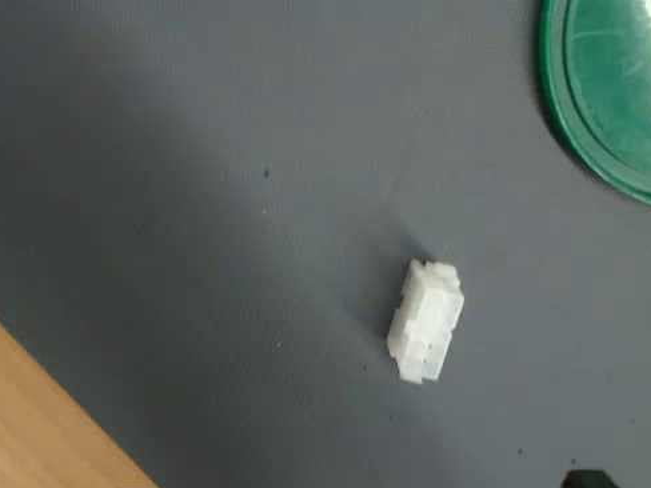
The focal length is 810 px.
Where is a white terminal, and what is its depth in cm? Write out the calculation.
Pixel: (426, 322)
Edges: (406, 380), (443, 263)
Size in pixels = √((443 − 406)² + (380 − 263)²) = 123 px
Real size ≈ 3.0 cm
Distance = focal length × real size / size in pixels = 810 × 3.0 / 123 = 19.8 cm
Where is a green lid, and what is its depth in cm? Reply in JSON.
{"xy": [647, 102], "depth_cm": 19.6}
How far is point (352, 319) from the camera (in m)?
0.22
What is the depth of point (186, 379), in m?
0.22
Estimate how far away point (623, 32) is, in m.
0.19
